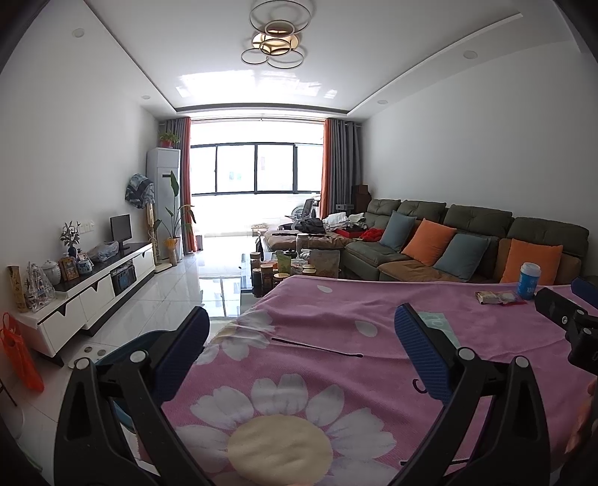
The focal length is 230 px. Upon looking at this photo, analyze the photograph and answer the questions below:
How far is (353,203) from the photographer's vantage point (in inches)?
147.29

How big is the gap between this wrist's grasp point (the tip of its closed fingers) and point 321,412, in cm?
12.3

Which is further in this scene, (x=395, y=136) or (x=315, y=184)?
(x=315, y=184)

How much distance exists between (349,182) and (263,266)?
10.038ft

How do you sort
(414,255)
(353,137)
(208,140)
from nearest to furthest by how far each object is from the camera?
(414,255) < (353,137) < (208,140)

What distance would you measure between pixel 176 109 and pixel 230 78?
1300 millimetres

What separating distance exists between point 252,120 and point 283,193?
1946mm

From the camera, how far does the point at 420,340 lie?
0.08 meters

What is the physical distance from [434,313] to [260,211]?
4950 mm

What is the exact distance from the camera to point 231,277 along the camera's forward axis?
2579 mm

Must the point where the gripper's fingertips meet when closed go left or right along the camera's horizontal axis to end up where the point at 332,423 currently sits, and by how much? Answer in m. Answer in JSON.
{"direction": "right", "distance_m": 0.026}

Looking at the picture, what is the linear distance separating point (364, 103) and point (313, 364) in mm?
3530

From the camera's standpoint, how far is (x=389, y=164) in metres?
3.02

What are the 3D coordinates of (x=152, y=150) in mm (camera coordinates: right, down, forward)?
(-2256, -1375, 2728)

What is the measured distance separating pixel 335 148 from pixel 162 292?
11.062 ft

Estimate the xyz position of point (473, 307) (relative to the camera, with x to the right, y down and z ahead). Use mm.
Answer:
(317, 122, 327)

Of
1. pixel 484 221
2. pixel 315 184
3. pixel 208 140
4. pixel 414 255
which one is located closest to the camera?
pixel 484 221

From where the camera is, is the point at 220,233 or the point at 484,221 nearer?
the point at 484,221

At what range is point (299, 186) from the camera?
522.9cm

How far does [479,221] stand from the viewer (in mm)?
1409

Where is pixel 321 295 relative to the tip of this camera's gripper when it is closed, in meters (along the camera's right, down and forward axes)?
(0.036, 0.065, 0.292)

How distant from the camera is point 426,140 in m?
2.19

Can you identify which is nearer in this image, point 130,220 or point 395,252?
point 395,252

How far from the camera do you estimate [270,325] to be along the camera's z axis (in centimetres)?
31.1

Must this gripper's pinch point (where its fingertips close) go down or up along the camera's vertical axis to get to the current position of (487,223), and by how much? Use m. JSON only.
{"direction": "up", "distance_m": 0.169}

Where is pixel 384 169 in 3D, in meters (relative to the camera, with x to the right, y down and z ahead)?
(1.223, -1.072, 3.148)

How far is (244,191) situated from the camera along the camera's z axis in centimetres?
495.6
